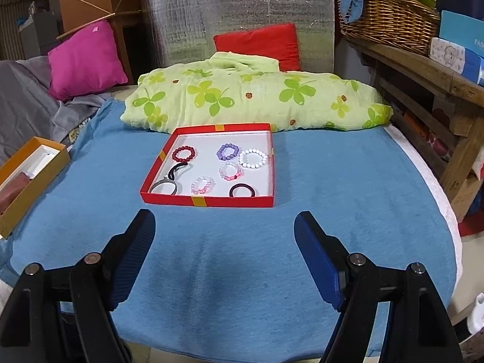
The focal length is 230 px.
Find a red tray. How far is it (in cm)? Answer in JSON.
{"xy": [208, 201], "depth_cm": 41.6}
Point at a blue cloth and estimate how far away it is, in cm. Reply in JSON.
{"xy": [219, 261], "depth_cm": 32.8}
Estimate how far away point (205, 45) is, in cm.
114.1
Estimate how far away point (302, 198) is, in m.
0.411
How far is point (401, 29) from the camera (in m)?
0.506
